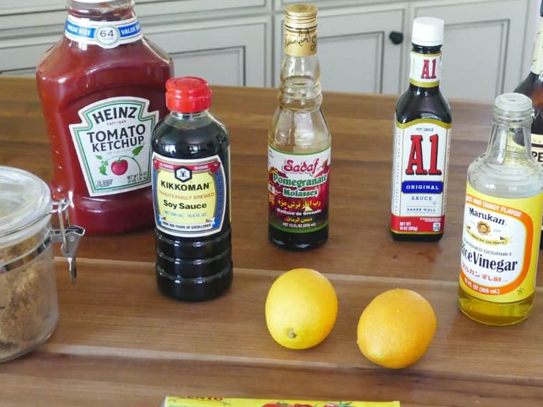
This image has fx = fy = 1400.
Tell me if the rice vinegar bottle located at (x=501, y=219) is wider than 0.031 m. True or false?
True.
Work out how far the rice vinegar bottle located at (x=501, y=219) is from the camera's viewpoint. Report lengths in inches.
44.7 in.
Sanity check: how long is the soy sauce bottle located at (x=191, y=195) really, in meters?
0.189 m.
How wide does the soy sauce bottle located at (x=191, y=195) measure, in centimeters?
6.2 cm.
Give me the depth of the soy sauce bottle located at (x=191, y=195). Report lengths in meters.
1.162 m.
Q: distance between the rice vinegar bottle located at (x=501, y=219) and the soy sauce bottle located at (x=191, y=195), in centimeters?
25.5 cm.
